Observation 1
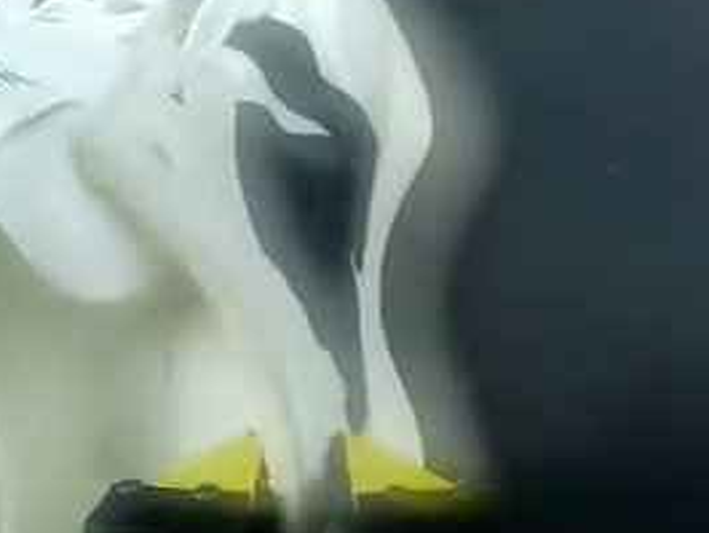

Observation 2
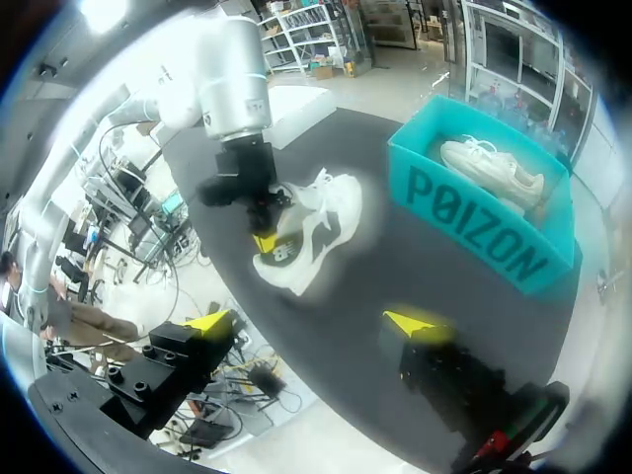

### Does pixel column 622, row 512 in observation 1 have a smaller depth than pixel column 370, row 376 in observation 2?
yep

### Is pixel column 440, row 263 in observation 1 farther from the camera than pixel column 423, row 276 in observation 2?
nope

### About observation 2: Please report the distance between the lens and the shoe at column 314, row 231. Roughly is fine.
36 cm

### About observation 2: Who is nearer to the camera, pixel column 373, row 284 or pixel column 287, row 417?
pixel column 373, row 284

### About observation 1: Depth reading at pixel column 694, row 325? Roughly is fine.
14 cm

